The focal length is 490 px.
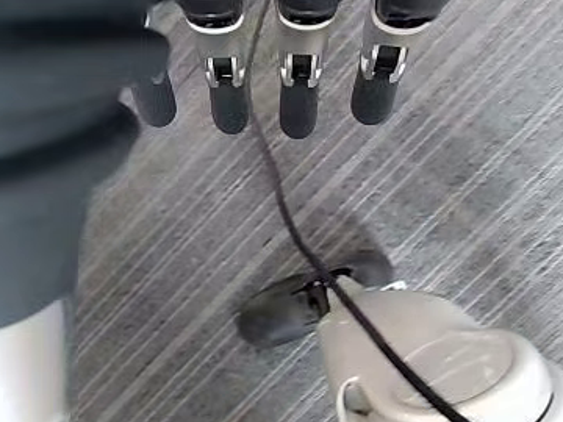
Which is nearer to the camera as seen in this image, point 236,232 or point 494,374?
point 494,374

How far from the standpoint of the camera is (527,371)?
22.4 cm

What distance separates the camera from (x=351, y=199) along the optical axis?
54.6 centimetres

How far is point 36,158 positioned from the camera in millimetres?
51

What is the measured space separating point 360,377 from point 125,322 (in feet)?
1.302

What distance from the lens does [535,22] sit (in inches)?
19.89

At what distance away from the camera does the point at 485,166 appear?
0.523 metres

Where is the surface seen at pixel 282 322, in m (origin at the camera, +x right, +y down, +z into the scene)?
(0.000, 0.119, 0.536)

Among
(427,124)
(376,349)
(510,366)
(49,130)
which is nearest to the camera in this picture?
(49,130)

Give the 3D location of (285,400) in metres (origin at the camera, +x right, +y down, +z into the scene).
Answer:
(0.003, 0.214, 0.571)

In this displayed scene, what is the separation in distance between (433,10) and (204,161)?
45.7 centimetres

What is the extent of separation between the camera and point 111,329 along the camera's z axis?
599 millimetres

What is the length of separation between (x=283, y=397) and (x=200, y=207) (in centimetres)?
23.6

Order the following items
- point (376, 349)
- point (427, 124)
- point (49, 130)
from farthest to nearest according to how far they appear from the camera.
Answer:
point (427, 124) > point (376, 349) > point (49, 130)

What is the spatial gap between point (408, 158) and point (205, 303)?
28.3cm

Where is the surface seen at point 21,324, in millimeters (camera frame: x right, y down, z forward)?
(-32, 14, 61)

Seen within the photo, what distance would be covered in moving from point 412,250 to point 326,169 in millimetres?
126

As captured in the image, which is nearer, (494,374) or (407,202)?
(494,374)

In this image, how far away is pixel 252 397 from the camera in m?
0.577

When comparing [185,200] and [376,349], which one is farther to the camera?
[185,200]

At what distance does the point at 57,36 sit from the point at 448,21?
54.1 cm

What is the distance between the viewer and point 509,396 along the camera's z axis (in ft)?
0.725

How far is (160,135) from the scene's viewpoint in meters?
0.575
